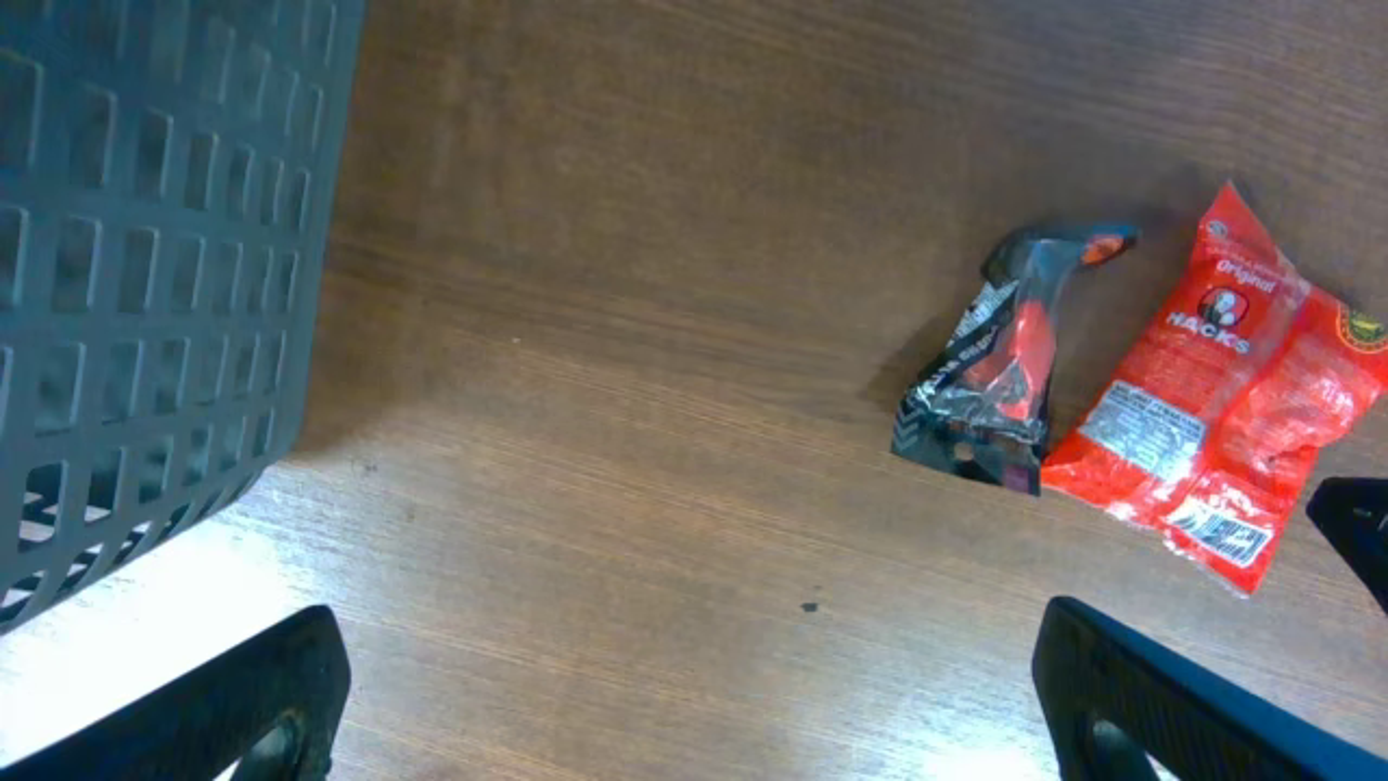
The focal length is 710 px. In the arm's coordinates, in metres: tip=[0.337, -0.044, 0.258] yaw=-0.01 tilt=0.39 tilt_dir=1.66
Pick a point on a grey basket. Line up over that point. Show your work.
Grey basket: pixel (176, 96)
Where the gripper would land: (716, 424)
Error right in the picture ≈ -0.173 m
Error up in the picture ≈ 0.119 m
Picture right, in the arm's axes = (cos(yaw), sin(yaw)) = (cos(-0.01), sin(-0.01)) = (1.000, -0.010)
Picture up, in the arm's axes = (-sin(yaw), cos(yaw)) = (0.010, 1.000)
Move = error right × picture right + error up × picture up = -0.173 × (1.000, -0.010) + 0.119 × (0.010, 1.000) = (-0.172, 0.121) m
Goal = tip + move = (0.337, -0.044) + (-0.172, 0.121) = (0.165, 0.077) m
Length of the move = √((-0.172)² + 0.121²) = 0.210 m
Lined up to begin with (within 0.02 m)? 0.210 ≥ 0.02, so no
